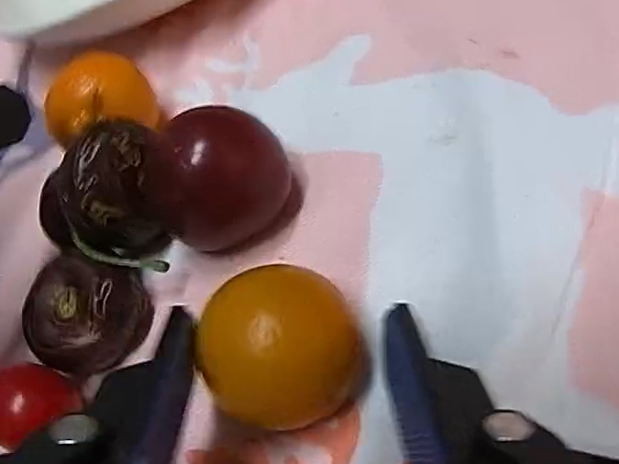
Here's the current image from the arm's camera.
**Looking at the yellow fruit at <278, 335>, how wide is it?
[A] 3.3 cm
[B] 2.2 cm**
A

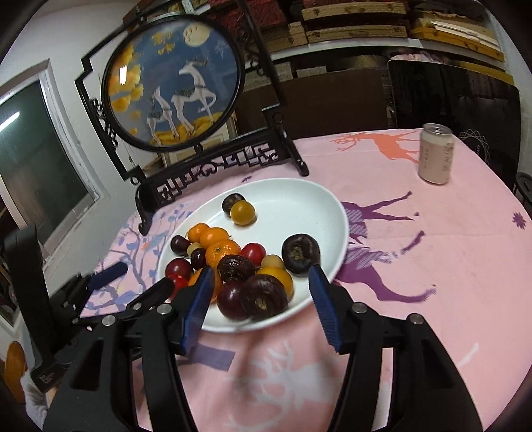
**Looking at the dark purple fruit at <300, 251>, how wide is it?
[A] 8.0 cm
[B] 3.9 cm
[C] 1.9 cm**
B

